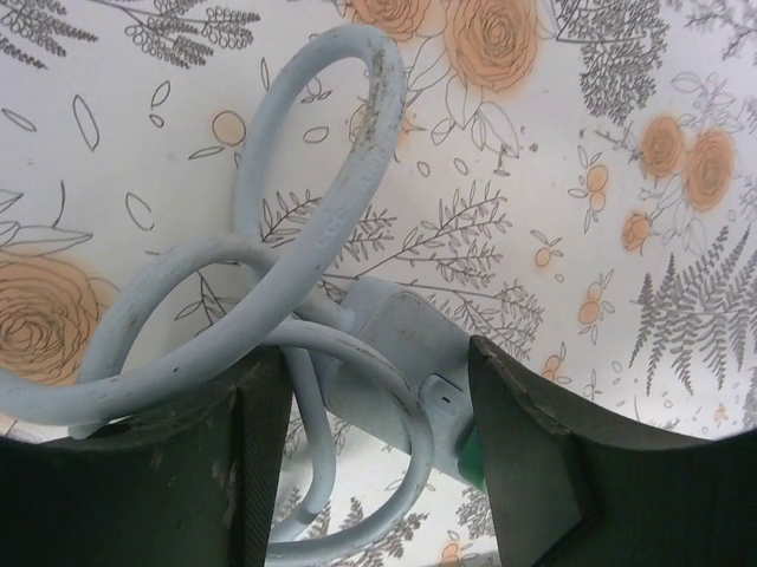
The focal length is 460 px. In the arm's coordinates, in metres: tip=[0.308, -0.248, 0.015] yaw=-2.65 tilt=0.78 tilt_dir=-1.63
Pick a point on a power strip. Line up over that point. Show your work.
Power strip: at (395, 321)
Spot straight below the gripper: (377, 342)
Offset right in the picture: about 0.002 m
Offset up in the picture: about 0.009 m
Picture right, in the arm's axes = (cos(yaw), sin(yaw)) = (cos(-2.65), sin(-2.65)) = (-0.882, -0.472)
Picture up, in the arm's axes = (-sin(yaw), cos(yaw)) = (0.472, -0.882)
Move = offset right * picture right + offset up * picture up = 0.002 * (-0.882, -0.472) + 0.009 * (0.472, -0.882) = (0.002, -0.009) m
Target = tip + move = (0.308, -0.248) + (0.002, -0.009) = (0.310, -0.257) m
Distance to move = sqrt(0.002^2 + (-0.009)^2) = 0.009 m
Already lined up (within 0.02 m)? 0.009 < 0.02, so yes
